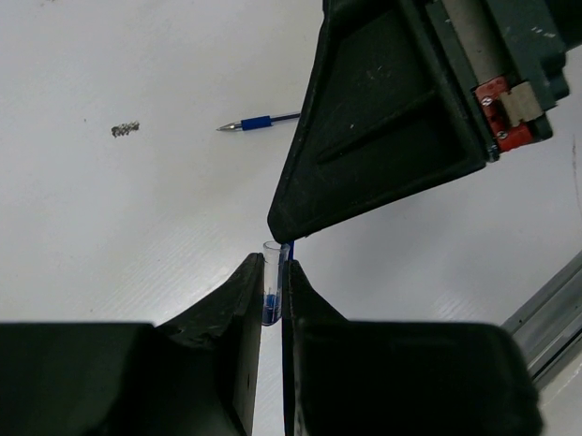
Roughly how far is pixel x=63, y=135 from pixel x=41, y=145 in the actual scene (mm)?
24

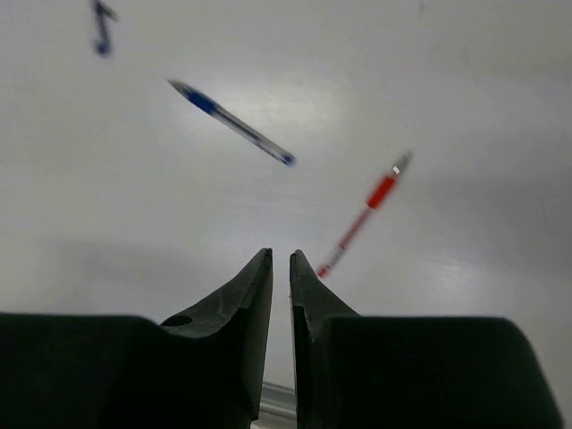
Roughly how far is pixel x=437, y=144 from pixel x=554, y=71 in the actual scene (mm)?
87

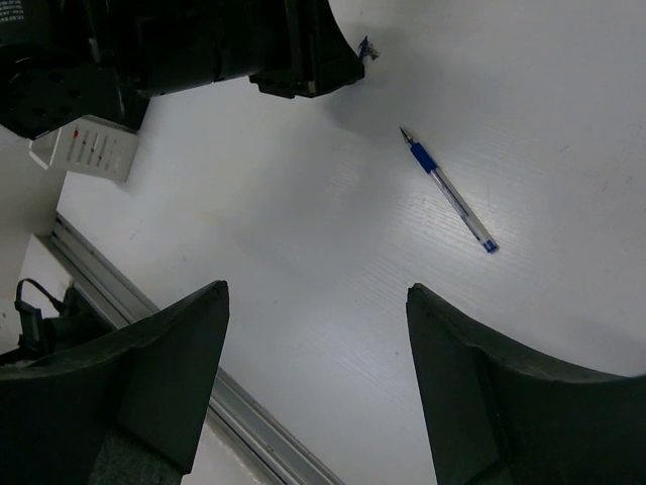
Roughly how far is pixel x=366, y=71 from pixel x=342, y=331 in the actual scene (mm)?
254

